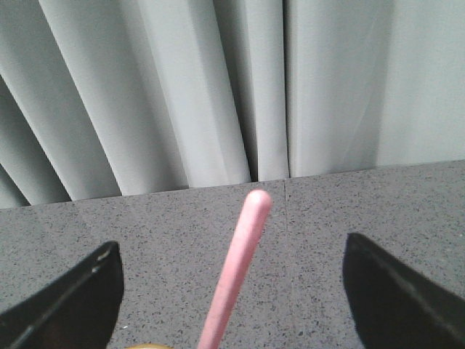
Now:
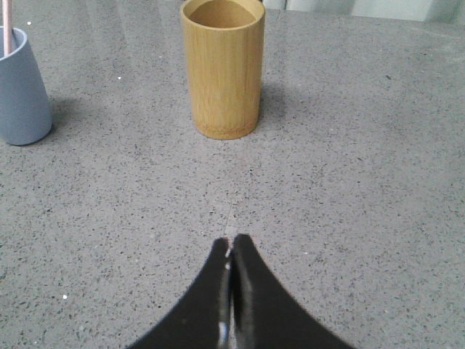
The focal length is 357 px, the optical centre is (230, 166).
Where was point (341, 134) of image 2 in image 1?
out of view
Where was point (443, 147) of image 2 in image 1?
out of view
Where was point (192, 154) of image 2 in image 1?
out of view
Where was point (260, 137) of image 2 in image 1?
out of view
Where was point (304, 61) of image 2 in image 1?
hidden
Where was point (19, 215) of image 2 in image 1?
out of view
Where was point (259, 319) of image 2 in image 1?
on the gripper
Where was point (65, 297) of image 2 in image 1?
out of view
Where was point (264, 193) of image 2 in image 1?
out of view
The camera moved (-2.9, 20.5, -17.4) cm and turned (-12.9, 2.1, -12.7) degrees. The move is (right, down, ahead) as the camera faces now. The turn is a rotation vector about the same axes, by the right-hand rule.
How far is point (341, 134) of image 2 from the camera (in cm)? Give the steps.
Same point in image 1: out of view, so can't triangulate
Depth by eye: about 41.1 cm
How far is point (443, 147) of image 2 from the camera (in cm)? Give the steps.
Same point in image 1: out of view, so can't triangulate
Depth by eye: about 39.7 cm
